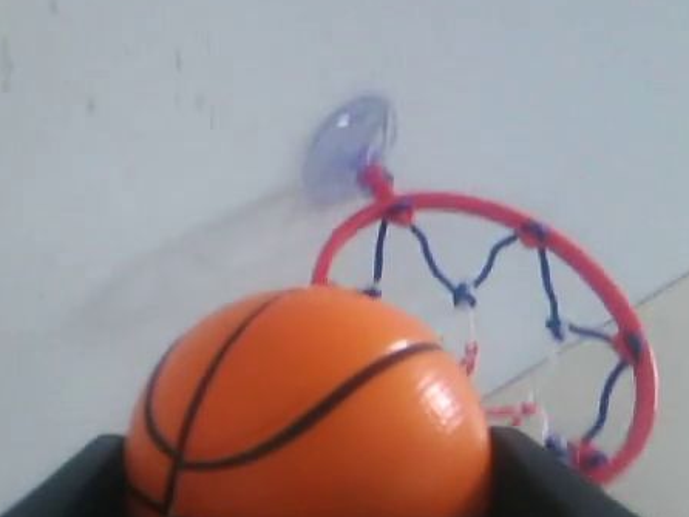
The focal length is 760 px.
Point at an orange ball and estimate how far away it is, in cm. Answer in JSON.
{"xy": [309, 443], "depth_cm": 9.6}
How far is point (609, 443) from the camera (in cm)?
48.3
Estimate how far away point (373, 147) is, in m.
0.249
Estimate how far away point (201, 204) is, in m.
0.220
